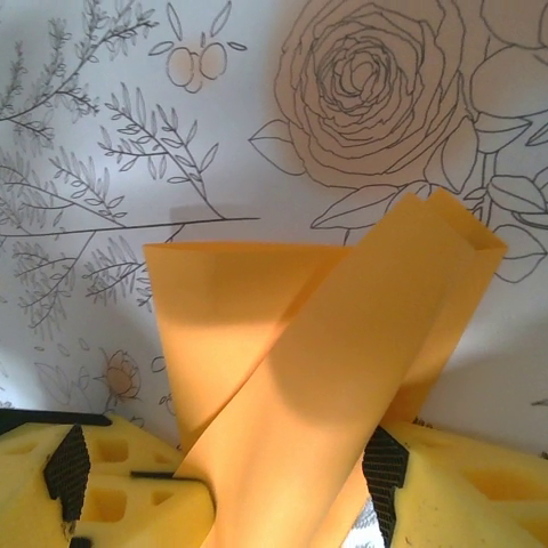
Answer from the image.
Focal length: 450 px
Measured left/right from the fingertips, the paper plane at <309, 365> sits 1.7 centimetres right.
